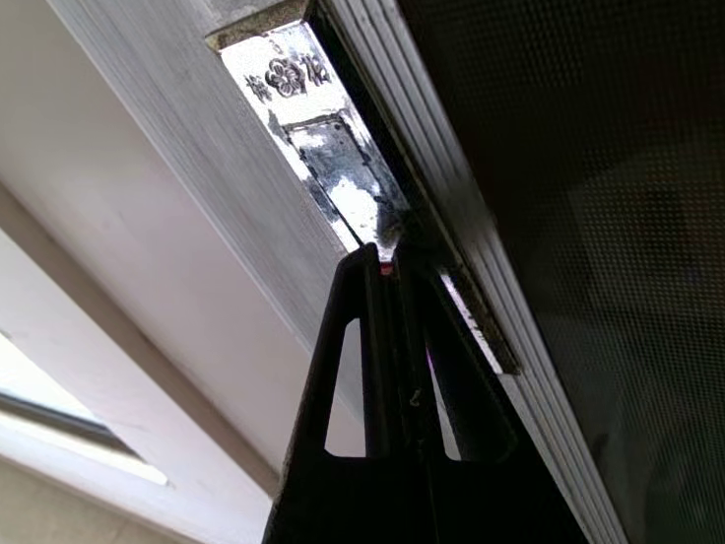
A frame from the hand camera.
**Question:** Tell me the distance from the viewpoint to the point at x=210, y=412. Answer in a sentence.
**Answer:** The point at x=210, y=412 has a depth from the camera of 929 mm.

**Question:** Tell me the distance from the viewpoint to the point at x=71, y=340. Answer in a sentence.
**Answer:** The point at x=71, y=340 has a depth from the camera of 893 mm.

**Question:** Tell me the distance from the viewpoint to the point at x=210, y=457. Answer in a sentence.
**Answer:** The point at x=210, y=457 has a depth from the camera of 1027 mm.

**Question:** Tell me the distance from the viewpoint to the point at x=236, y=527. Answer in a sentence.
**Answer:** The point at x=236, y=527 has a depth from the camera of 1359 mm.

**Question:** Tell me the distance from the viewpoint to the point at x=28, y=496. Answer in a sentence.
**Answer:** The point at x=28, y=496 has a depth from the camera of 2359 mm.

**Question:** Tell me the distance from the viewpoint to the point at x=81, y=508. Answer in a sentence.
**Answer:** The point at x=81, y=508 has a depth from the camera of 2189 mm.

